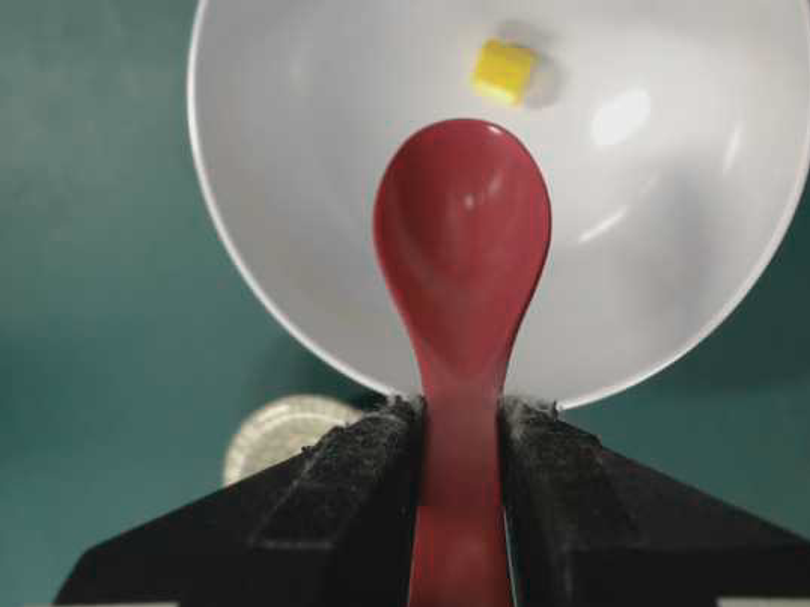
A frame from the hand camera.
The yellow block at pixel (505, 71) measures 16 mm across.
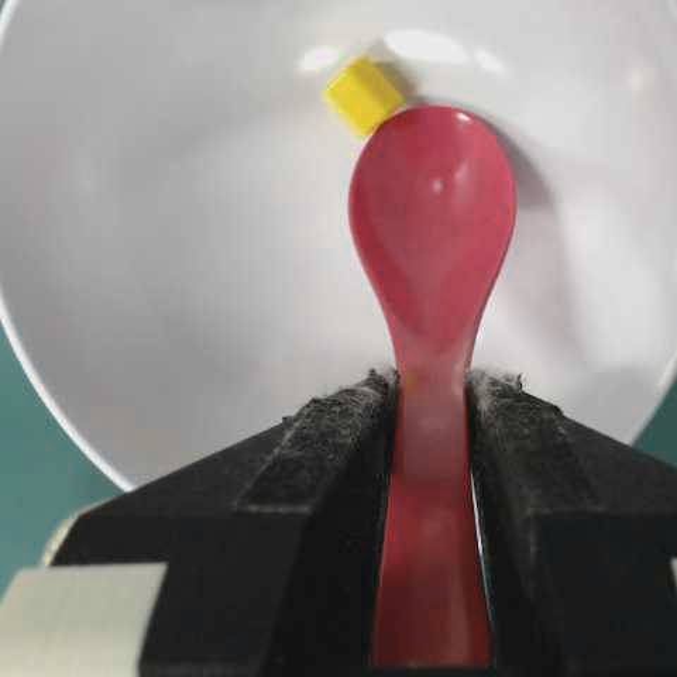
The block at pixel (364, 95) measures 14 mm across.
